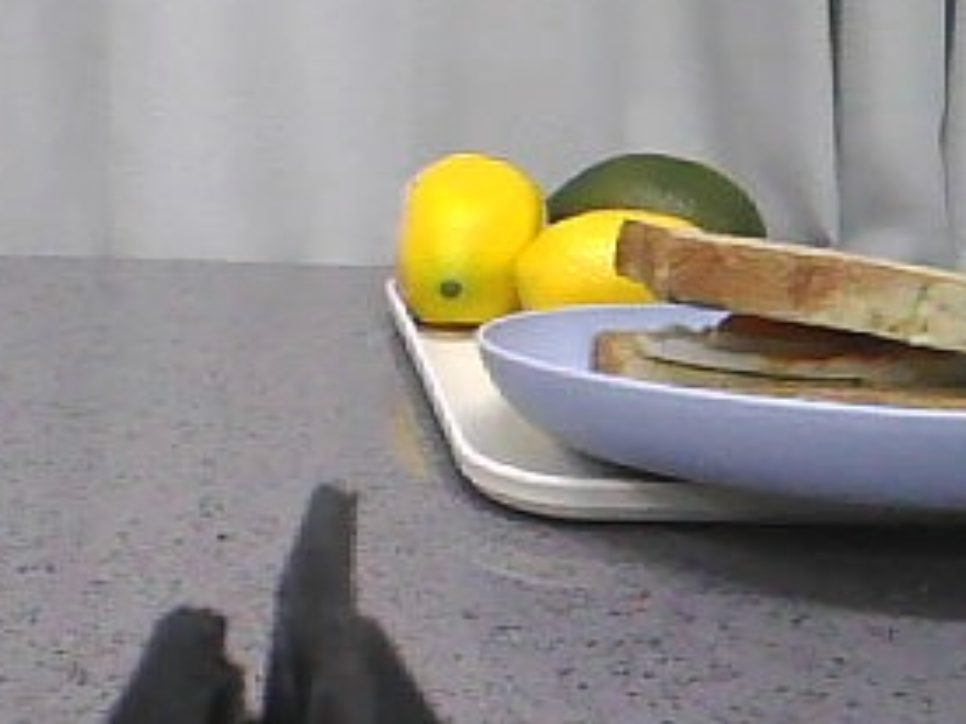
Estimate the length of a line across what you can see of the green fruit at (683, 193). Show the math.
Real size ≈ 7.3 cm
Endpoints: (566, 185), (755, 199)
Apparent size = √((755 − 566)² + (199 − 185)²) = 190 px
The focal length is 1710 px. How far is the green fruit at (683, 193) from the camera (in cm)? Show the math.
Distance from the camera = focal length × real size / apparent size = 1710 × 7.3 / 190 = 65.7 cm
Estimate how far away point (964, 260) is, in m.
0.824
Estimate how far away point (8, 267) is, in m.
0.780
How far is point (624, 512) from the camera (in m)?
0.483
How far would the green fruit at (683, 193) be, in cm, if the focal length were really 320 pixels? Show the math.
Distance from the camera = focal length × real size / apparent size = 320 × 7.3 / 190 = 12.3 cm
